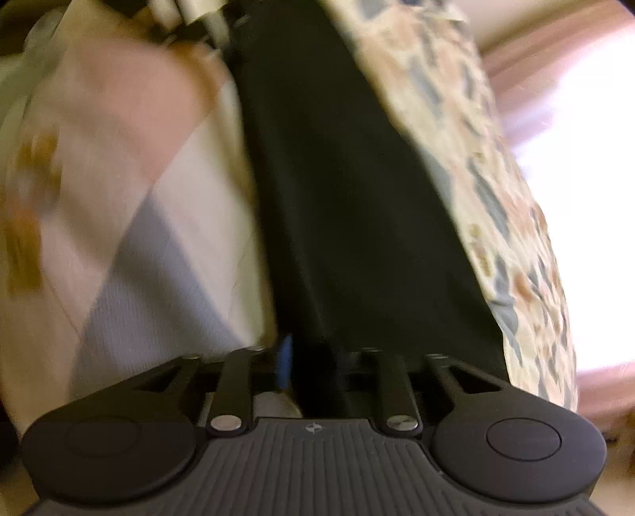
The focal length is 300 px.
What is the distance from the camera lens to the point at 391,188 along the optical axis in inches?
9.56

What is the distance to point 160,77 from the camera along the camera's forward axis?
148 millimetres

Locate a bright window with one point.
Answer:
(587,166)

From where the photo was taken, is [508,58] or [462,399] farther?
[508,58]

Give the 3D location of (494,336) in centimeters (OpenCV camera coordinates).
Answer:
(18.2, 6.7, 26.0)

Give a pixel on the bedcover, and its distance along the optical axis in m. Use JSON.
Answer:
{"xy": [131, 246], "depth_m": 0.107}

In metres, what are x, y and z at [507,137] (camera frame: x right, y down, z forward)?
(1.219, -0.855, 1.467)

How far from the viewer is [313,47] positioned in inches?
10.23

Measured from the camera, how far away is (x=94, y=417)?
0.158 ft

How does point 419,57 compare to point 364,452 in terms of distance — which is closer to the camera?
point 364,452

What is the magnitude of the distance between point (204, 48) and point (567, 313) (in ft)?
3.967

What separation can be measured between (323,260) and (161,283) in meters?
0.099

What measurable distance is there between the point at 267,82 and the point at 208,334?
201 millimetres

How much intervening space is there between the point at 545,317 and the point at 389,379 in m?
0.719

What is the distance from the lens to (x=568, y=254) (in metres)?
1.310

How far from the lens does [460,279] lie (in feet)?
0.838

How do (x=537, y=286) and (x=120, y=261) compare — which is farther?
(x=537, y=286)

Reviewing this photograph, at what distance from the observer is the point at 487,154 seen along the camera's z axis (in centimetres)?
66.1

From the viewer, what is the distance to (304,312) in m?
0.154
